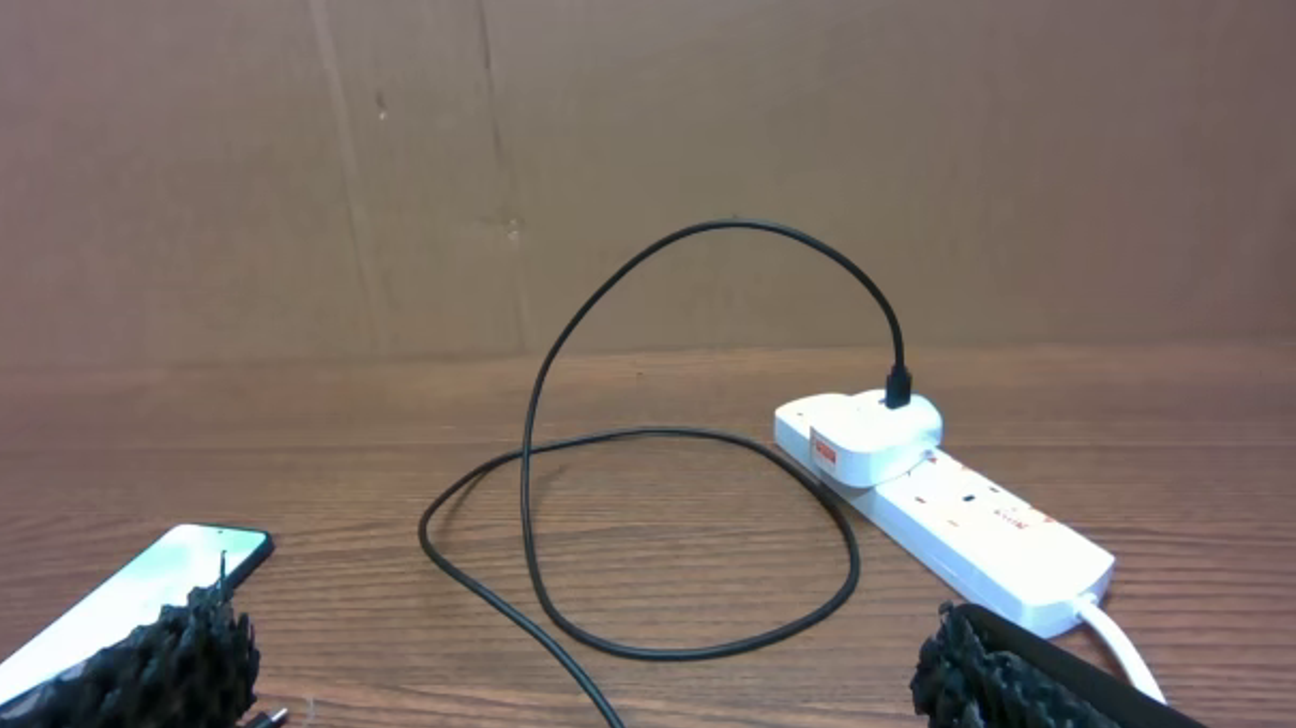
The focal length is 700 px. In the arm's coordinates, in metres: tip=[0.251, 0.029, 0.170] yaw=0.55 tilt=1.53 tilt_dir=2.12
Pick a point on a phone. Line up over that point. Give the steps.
Phone: pixel (174, 566)
Spot straight below the gripper: below the image
Offset right in the image ≈ -0.267 m
Offset up in the image ≈ 0.240 m
Image right, in the arm's axes = (cos(yaw), sin(yaw)) = (cos(0.55), sin(0.55)) = (0.853, 0.523)
Image up, in the arm's axes = (-sin(yaw), cos(yaw)) = (-0.523, 0.853)
Move = offset right * image right + offset up * image up = -0.267 * (0.853, 0.523) + 0.240 * (-0.523, 0.853) = (-0.353, 0.065) m
Target = tip + move = (0.251, 0.029) + (-0.353, 0.065) = (-0.102, 0.094) m
Distance to move = sqrt((-0.353)^2 + 0.065^2) = 0.359 m
Lined up to begin with (within 0.02 m)? 0.359 >= 0.02, so no
